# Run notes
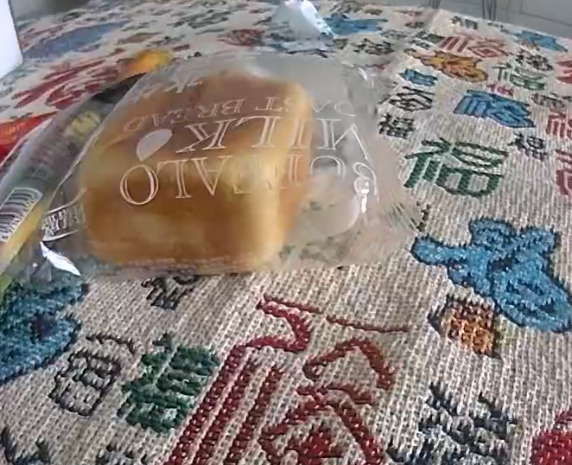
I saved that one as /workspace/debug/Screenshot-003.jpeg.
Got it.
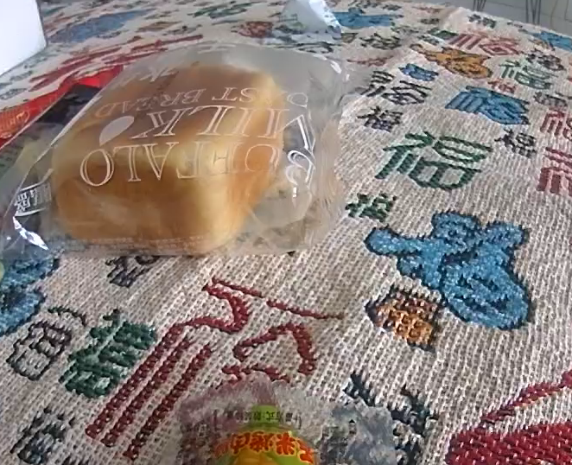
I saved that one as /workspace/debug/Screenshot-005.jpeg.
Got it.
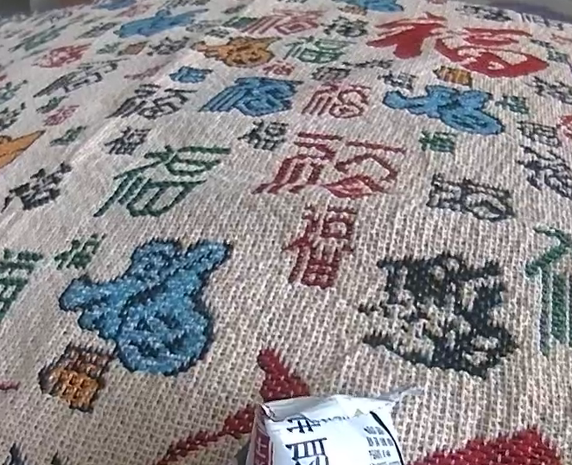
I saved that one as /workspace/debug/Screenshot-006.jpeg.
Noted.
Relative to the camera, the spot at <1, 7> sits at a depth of 338.8 centimetres.
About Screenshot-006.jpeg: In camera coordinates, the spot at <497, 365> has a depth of 13.8 centimetres.
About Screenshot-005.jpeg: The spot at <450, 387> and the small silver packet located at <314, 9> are 31.6 centimetres apart.
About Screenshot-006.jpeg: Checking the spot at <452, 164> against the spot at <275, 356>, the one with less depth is the spot at <275, 356>.
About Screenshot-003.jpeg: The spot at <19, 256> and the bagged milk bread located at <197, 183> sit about 6.3 centimetres from each other.
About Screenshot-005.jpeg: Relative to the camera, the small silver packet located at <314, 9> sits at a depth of 37.1 centimetres.
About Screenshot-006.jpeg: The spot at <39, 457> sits 12.5 centimetres from the camera.
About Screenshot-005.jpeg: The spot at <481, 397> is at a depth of 13.0 centimetres.
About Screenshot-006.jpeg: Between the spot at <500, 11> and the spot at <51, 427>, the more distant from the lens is the spot at <500, 11>.
